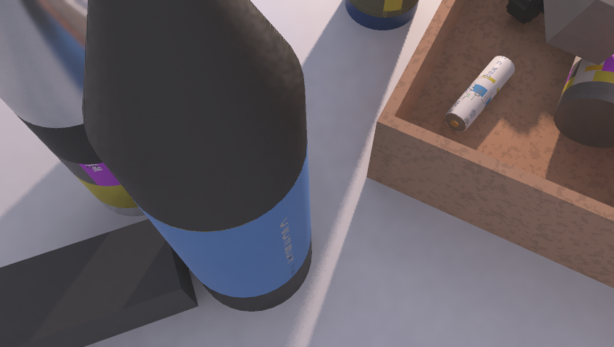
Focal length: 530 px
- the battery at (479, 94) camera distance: 0.374 meters
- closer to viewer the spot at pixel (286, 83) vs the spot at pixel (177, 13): the spot at pixel (177, 13)
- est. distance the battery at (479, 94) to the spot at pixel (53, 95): 0.273 meters
